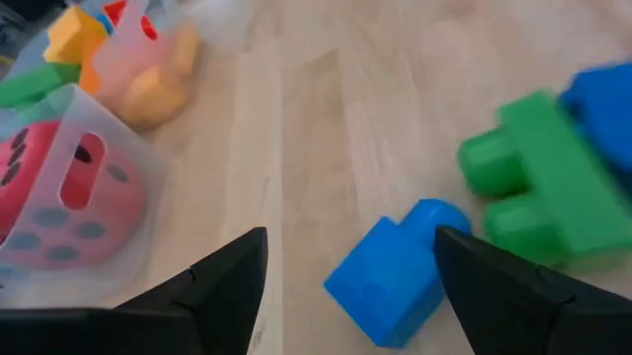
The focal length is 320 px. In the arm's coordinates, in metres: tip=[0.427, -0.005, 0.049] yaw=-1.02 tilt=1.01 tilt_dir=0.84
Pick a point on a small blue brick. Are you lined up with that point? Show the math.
Small blue brick: at (388, 281)
Spot straight below the gripper: (370, 260)
Offset right in the picture: about 0.006 m
Offset up in the picture: about -0.009 m
Picture right, in the arm's axes = (cos(yaw), sin(yaw)) = (cos(-1.02), sin(-1.02)) = (0.523, -0.852)
Picture up, in the arm's axes = (-sin(yaw), cos(yaw)) = (0.852, 0.523)
Move = offset right * picture right + offset up * picture up = 0.006 * (0.523, -0.852) + (-0.009) * (0.852, 0.523) = (-0.005, -0.010) m
New position = tip + move = (0.427, -0.005) + (-0.005, -0.010) = (0.422, -0.015) m
Distance to move = sqrt((-0.005)^2 + (-0.010)^2) = 0.011 m
Lined up (within 0.02 m)? 0.011 < 0.02, so yes
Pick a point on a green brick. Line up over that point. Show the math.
Green brick: at (542, 189)
Spot straight below the gripper: (370, 260)
Offset right in the picture: about 0.065 m
Offset up in the picture: about 0.014 m
Picture right, in the arm's axes = (cos(yaw), sin(yaw)) = (cos(-1.02), sin(-1.02)) = (0.523, -0.852)
Picture up, in the arm's axes = (-sin(yaw), cos(yaw)) = (0.852, 0.523)
Move = offset right * picture right + offset up * picture up = 0.065 * (0.523, -0.852) + 0.014 * (0.852, 0.523) = (0.046, -0.048) m
New position = tip + move = (0.427, -0.005) + (0.046, -0.048) = (0.473, -0.053) m
Distance to move = sqrt(0.046^2 + (-0.048)^2) = 0.066 m
Lined up before the move (within 0.02 m)? 0.066 >= 0.02, so no
